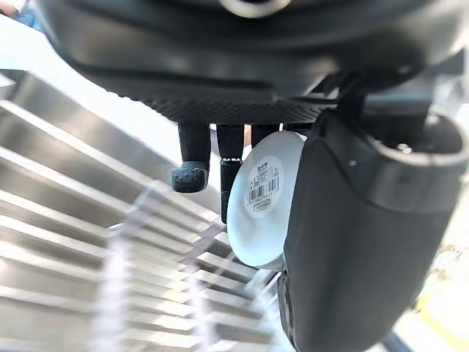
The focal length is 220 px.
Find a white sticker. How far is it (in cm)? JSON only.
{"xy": [266, 176], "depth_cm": 9.6}
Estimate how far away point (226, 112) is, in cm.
7.6
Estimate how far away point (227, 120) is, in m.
0.084
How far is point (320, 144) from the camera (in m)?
0.052
